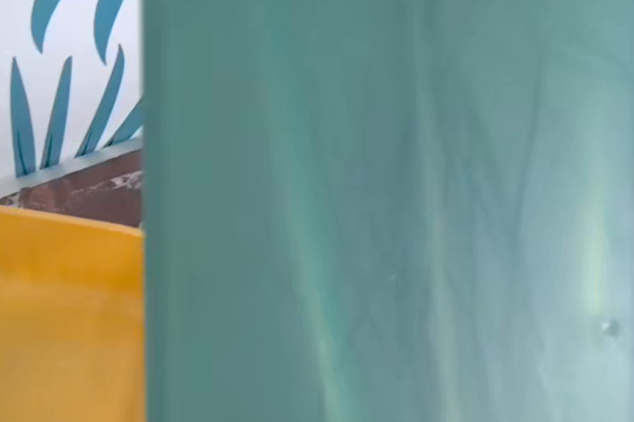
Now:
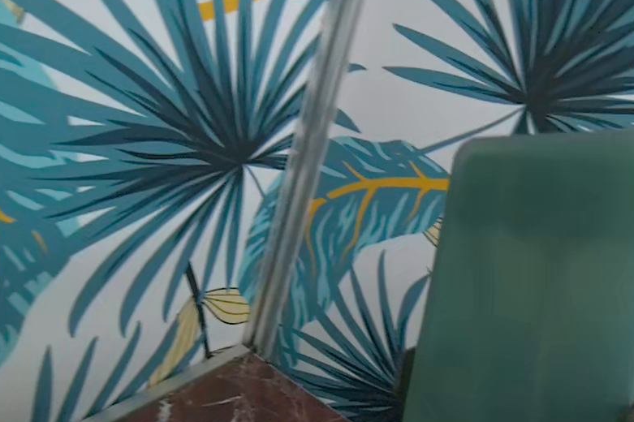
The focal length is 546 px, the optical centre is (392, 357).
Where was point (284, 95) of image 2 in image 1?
out of view
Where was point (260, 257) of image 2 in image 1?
out of view
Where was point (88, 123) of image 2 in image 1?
out of view
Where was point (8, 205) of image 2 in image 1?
out of view
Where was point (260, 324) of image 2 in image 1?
hidden
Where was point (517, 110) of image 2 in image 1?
out of view
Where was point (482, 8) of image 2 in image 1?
out of view
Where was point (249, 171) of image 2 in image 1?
out of view
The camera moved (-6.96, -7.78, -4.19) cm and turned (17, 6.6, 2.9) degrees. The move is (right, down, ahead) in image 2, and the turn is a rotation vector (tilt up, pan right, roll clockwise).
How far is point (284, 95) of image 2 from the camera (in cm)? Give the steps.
Match in image 1: out of view, so can't triangulate
Depth ~ 68.5 cm
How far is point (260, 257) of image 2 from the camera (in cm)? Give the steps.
Match in image 1: out of view, so can't triangulate
Depth ~ 81.8 cm
